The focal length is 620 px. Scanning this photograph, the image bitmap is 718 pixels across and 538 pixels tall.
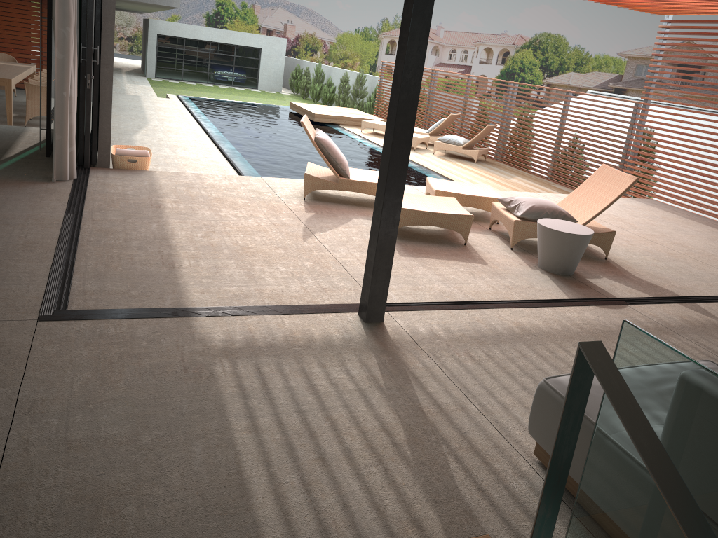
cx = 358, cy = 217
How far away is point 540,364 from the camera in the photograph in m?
3.53

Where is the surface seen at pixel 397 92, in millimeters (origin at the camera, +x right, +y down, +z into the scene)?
(212, -690, 3437)

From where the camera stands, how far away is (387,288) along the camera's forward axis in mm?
3742

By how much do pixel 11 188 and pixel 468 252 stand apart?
13.4 ft

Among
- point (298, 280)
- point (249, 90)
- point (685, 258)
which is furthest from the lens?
point (249, 90)

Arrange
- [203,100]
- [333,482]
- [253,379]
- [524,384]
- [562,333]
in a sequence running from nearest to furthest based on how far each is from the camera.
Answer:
[333,482]
[253,379]
[524,384]
[562,333]
[203,100]

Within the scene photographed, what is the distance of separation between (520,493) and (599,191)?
14.1ft

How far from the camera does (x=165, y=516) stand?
2.06 m

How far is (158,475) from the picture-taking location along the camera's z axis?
2.24 meters

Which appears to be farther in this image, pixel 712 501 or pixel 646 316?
pixel 646 316

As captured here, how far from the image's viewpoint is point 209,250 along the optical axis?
4.68m

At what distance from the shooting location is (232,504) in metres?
2.15

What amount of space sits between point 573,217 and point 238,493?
4.52 m

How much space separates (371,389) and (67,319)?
1.66 m

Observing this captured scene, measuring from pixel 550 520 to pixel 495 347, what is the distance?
2.08 metres

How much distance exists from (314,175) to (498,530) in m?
4.78

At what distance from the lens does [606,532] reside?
1678mm

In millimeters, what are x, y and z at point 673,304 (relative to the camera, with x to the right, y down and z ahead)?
(2480, 689, 4886)

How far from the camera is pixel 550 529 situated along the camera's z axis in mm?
1625

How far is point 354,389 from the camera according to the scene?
299 centimetres

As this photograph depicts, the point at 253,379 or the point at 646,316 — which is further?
the point at 646,316

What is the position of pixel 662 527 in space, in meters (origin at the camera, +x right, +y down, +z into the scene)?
(0.74, 0.76, 1.51)
